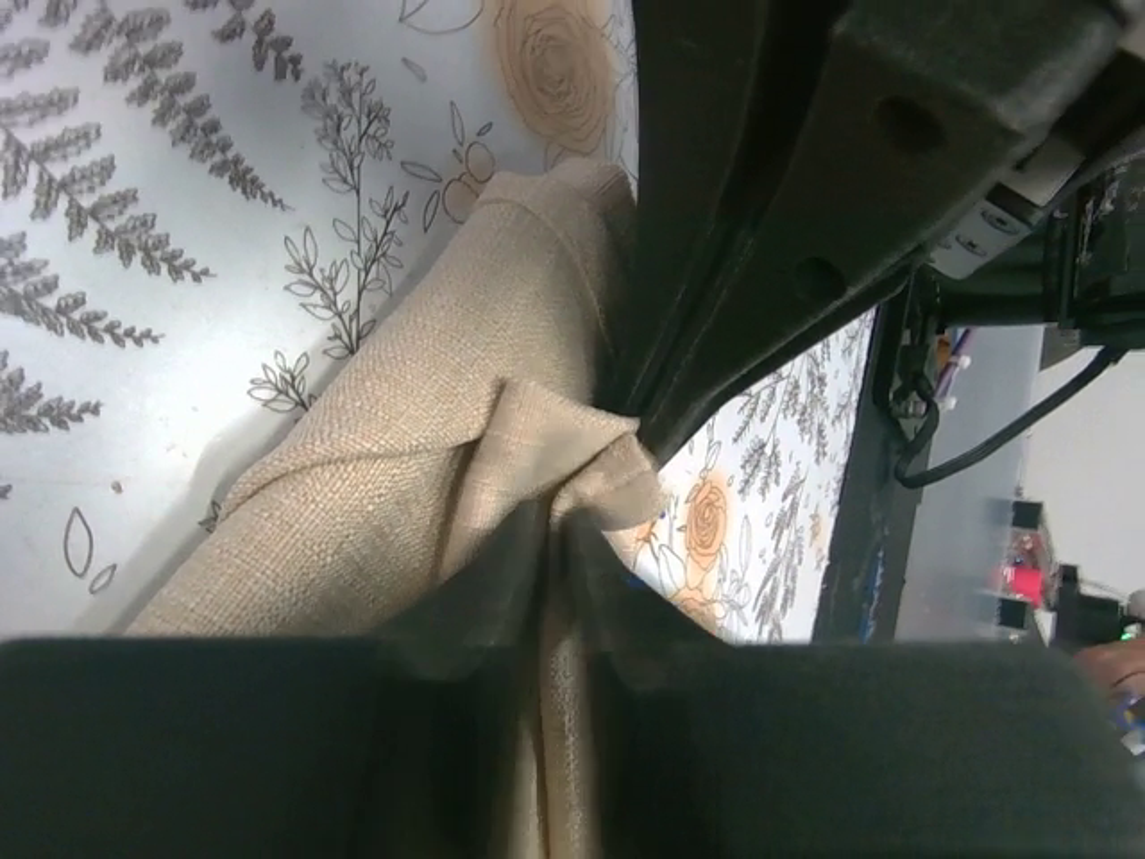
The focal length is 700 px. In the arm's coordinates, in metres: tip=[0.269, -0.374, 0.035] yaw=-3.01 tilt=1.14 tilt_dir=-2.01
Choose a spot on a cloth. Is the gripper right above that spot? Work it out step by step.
Cloth: pixel (455, 419)
Spot straight below the gripper: (503, 515)
Gap right in the picture ≈ -0.033 m
Gap up in the picture ≈ 0.022 m
Picture right, in the arm's axes = (cos(yaw), sin(yaw)) = (cos(-3.01), sin(-3.01)) = (-0.991, -0.131)
Picture up, in the arm's axes = (-sin(yaw), cos(yaw)) = (0.131, -0.991)
Move = gap right × picture right + gap up × picture up = -0.033 × (-0.991, -0.131) + 0.022 × (0.131, -0.991) = (0.036, -0.017) m
New position = tip + move = (0.269, -0.374) + (0.036, -0.017) = (0.305, -0.391) m
Length of the move = √(0.036² + (-0.017)²) = 0.040 m
Lined up (within 0.02 m)? 0.040 ≥ 0.02, so no
